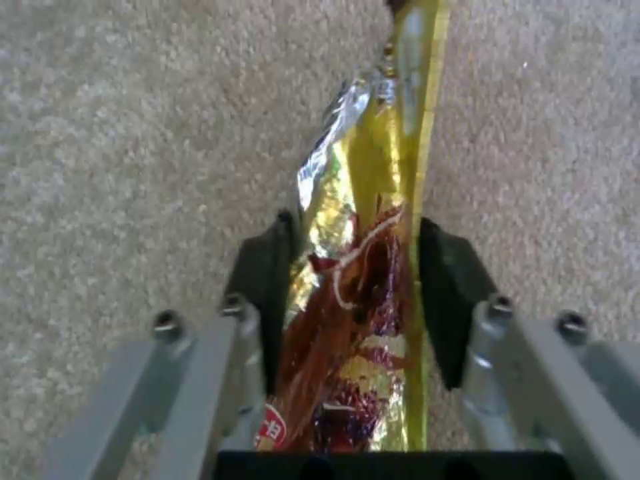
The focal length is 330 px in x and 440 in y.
I need to know if the point at (382,199) is closer than 2.8 inches to the camera. Yes or no? Answer: No
I need to know if the point at (157,308) is closer than 2 inches to the camera. Yes or no? Answer: No
I need to know if the point at (40,253) is closer than 2.8 inches to the camera. Yes or no? Answer: No
I need to know if the point at (281,223) is closer than 3 inches to the camera. Yes or no? Answer: No
I need to know if the point at (304,317) is closer than 9 inches to the camera. Yes or no? Answer: Yes
I need to know if the point at (217,71) is closer than 8.8 inches to the camera. Yes or no? Answer: Yes
